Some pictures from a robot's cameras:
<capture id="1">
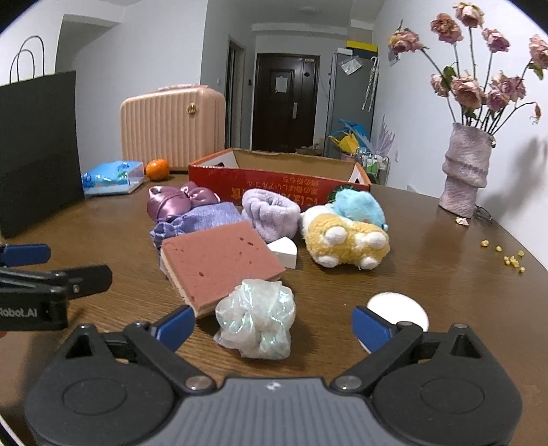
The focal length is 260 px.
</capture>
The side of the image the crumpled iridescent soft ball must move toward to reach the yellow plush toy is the right.
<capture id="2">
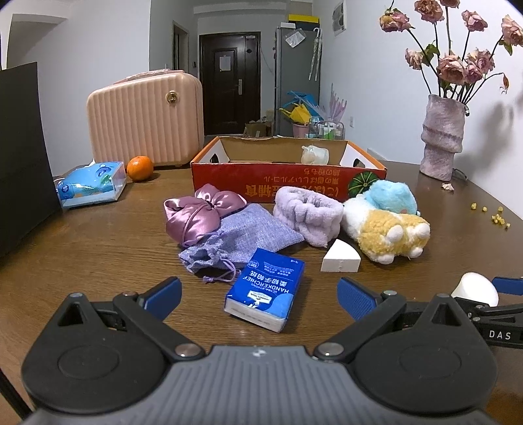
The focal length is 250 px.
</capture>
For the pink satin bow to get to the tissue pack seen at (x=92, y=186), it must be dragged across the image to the left.
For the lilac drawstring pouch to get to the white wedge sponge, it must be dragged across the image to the right.
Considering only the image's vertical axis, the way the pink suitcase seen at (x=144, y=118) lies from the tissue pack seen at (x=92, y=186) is up.
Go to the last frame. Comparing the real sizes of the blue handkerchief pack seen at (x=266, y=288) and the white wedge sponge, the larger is the blue handkerchief pack.
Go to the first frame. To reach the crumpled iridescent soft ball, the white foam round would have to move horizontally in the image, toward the left.
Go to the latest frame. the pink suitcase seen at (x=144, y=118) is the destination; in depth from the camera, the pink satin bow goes farther
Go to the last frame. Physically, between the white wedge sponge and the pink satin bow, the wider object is the pink satin bow.
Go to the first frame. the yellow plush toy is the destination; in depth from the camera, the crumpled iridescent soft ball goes farther
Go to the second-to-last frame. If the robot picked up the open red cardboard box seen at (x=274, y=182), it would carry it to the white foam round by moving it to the right in the frame.
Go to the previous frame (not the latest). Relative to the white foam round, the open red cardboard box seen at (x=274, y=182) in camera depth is farther.
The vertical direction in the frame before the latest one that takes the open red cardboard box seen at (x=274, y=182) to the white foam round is down.
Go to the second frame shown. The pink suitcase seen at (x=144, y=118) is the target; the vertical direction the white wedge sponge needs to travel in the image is up.
